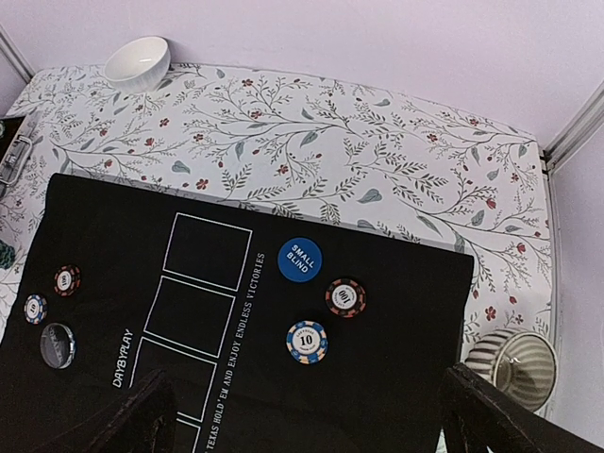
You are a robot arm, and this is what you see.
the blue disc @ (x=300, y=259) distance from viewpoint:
13.8 inches.
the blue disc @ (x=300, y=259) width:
1.9 inches.
